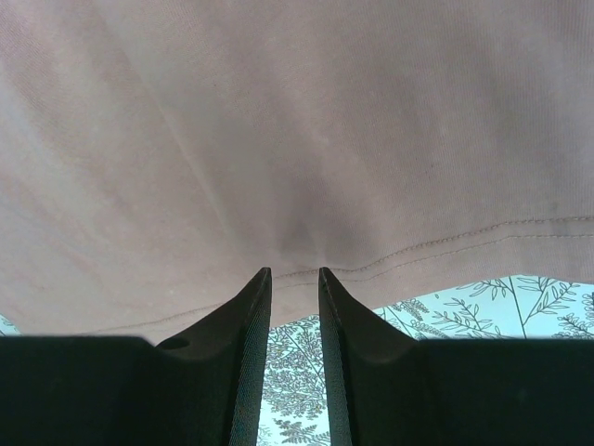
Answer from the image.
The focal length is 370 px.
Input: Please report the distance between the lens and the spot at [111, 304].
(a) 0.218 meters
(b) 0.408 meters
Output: a
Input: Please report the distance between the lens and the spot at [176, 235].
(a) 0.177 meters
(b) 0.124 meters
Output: a
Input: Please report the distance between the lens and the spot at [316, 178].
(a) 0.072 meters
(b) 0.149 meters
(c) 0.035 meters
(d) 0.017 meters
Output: b
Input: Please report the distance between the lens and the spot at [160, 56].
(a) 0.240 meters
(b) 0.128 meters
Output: b
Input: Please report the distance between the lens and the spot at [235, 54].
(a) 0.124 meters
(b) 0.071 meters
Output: a
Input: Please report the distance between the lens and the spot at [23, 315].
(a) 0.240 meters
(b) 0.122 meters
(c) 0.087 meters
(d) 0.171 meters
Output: a
